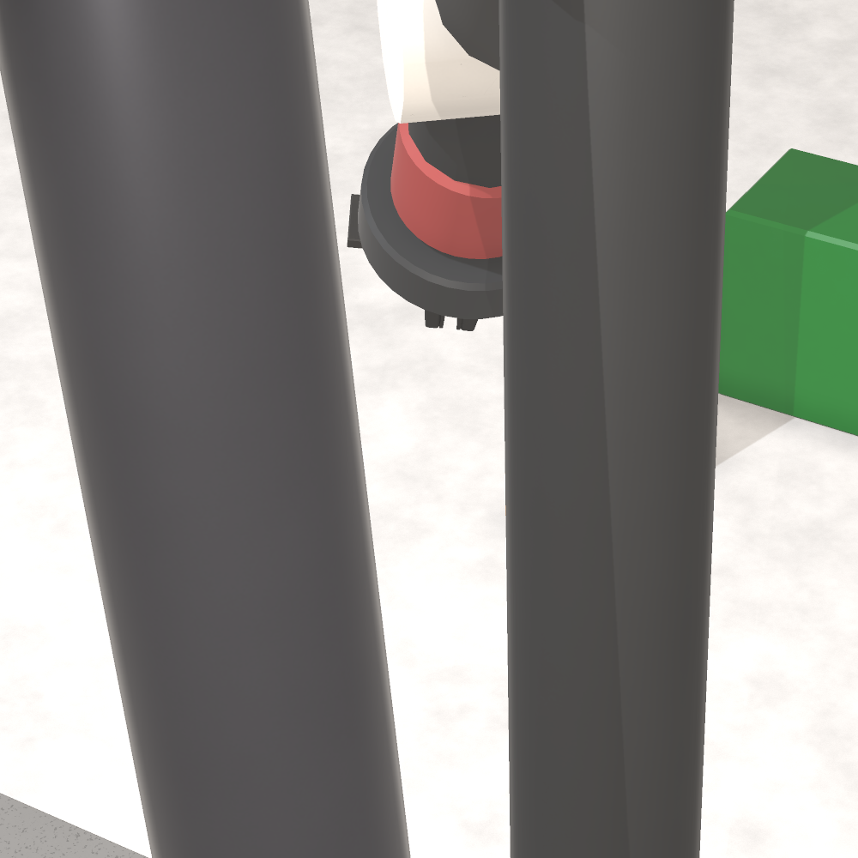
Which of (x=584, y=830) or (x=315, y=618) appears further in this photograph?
(x=584, y=830)

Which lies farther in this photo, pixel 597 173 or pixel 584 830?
pixel 584 830

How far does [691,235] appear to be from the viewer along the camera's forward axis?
66.6 cm

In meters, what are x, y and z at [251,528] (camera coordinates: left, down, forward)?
(0.034, 0.019, 0.512)

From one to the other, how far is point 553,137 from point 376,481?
188.3 cm

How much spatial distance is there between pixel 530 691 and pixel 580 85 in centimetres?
19.6

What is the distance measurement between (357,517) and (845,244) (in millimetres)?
1976

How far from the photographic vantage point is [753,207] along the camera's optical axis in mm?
2515

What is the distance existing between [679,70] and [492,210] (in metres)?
0.32

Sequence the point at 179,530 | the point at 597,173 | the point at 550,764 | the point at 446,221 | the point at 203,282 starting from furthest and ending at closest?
1. the point at 446,221
2. the point at 550,764
3. the point at 597,173
4. the point at 179,530
5. the point at 203,282

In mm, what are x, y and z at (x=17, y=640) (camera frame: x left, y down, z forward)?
(363, 187, 2343)

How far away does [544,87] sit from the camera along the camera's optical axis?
642mm

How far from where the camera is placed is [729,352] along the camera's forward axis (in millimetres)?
2595

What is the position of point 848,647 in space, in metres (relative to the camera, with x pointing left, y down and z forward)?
(-0.364, 0.190, 2.307)

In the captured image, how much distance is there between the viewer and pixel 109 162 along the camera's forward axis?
1.535 ft

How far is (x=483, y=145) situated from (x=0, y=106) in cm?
233.4

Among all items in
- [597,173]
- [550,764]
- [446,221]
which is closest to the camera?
[597,173]

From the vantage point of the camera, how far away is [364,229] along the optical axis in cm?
99.6

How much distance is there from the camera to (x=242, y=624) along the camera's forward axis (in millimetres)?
525

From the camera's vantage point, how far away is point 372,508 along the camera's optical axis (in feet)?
8.17

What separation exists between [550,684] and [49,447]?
1886 millimetres

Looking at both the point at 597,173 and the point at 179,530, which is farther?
the point at 597,173

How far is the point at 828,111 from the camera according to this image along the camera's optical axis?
3112mm
